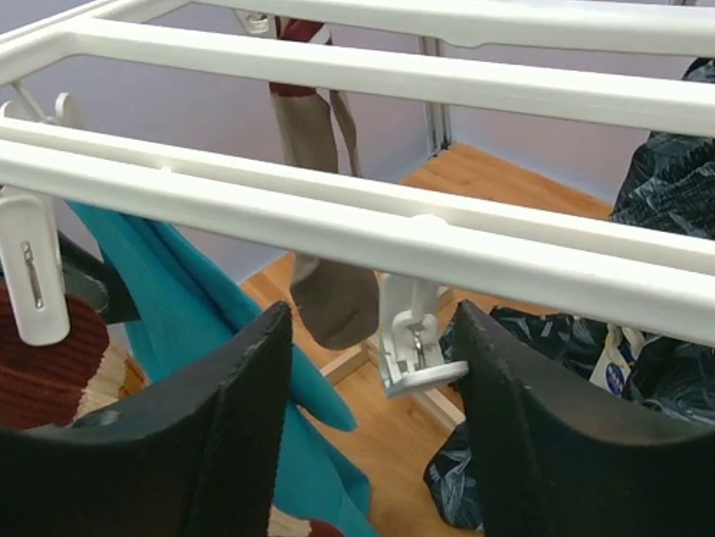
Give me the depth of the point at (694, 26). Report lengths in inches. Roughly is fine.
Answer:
8 in
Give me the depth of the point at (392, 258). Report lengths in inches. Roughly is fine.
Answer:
5 in
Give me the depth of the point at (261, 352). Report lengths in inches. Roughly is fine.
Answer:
4 in
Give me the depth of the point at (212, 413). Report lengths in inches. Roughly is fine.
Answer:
3 in
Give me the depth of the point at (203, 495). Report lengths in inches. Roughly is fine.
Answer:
3 in
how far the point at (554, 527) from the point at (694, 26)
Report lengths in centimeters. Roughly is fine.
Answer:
21 cm
